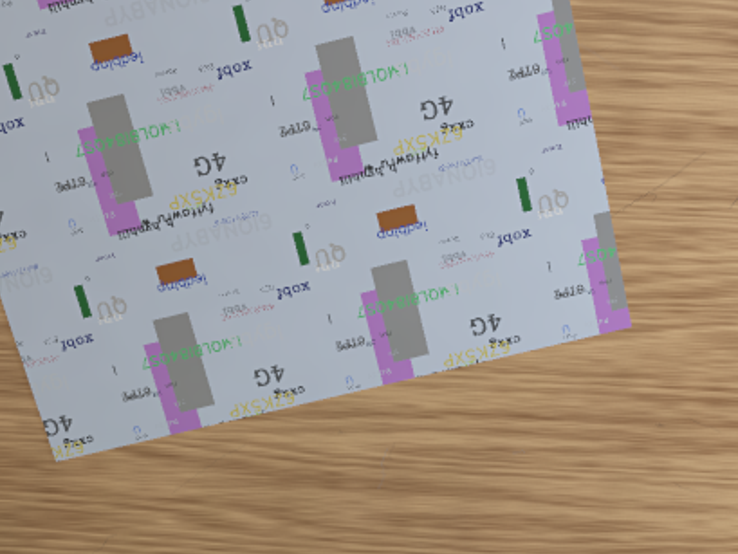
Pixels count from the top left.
For this image, is the spot at (239, 226) less than 20 inches away from the camera? Return a boolean. Answer: true
For this image, is the spot at (67, 240) less than 27 inches away from the camera? Return a boolean. Answer: true
For this image, is the spot at (607, 316) less than 30 inches away from the camera? Return a boolean. Answer: true
For this image, is the spot at (444, 53) less than 7 inches away from the camera? Return a boolean. Answer: false
